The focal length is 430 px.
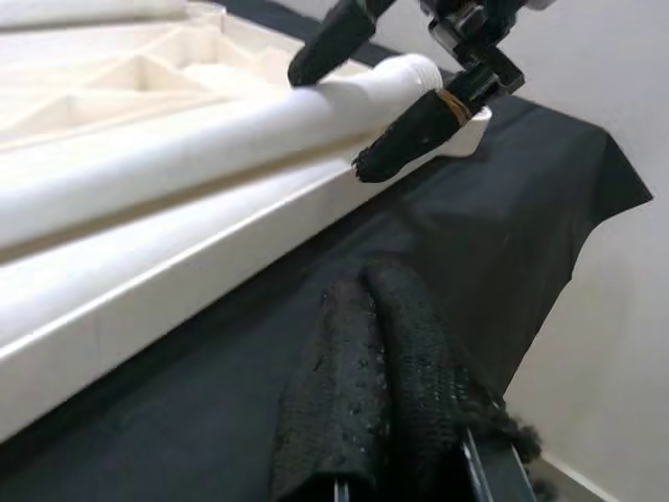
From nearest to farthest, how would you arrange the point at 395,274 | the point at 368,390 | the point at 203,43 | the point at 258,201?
the point at 368,390, the point at 395,274, the point at 258,201, the point at 203,43

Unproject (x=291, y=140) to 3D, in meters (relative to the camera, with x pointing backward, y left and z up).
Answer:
(-0.205, 0.024, 0.053)

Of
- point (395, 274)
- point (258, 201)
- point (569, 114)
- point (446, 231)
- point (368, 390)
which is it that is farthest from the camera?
point (569, 114)

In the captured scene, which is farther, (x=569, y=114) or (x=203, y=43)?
(x=569, y=114)

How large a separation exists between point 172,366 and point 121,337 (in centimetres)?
2.2

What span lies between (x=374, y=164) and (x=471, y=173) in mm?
154

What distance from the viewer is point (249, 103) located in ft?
0.658

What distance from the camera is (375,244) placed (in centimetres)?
23.2

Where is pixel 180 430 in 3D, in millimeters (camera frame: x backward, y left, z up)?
(-139, 53, -59)

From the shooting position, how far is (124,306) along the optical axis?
0.449 ft

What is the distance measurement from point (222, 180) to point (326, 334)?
5.20 inches

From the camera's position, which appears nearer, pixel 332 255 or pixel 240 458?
pixel 240 458

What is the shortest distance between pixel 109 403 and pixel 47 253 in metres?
0.053

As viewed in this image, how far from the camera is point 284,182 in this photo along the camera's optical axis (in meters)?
0.194

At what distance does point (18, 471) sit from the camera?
0.123 metres

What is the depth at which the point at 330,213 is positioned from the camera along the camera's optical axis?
0.225 m

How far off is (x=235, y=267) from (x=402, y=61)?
0.617 feet

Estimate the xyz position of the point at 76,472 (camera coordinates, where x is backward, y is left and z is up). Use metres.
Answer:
(-0.125, 0.078, -0.066)

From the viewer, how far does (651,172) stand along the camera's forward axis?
532 millimetres

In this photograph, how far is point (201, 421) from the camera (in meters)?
0.142

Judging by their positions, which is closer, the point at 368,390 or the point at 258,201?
the point at 368,390

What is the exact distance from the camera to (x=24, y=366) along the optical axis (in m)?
0.117
